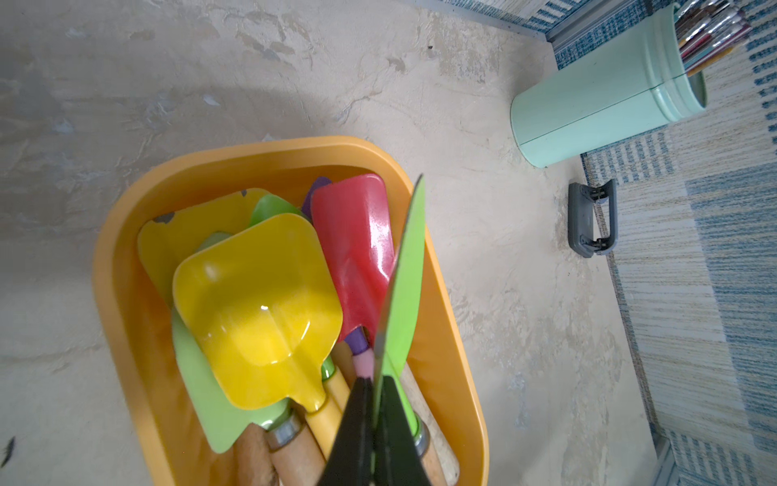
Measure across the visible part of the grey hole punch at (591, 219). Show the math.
True size ≈ 10.6 cm
Opposite edges: (591, 187), (593, 255)
Size in pixels = √((593 − 591)² + (255 − 187)²) = 68 px
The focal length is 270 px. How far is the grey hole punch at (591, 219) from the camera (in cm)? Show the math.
Distance from the camera = focal length × true size ÷ size in pixels = 270 × 10.6 ÷ 68 = 42.1 cm
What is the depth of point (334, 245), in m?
0.17
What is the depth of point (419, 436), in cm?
16.1
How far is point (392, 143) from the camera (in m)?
0.26
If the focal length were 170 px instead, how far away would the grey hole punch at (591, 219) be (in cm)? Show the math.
Distance from the camera = focal length × true size ÷ size in pixels = 170 × 10.6 ÷ 68 = 26.5 cm
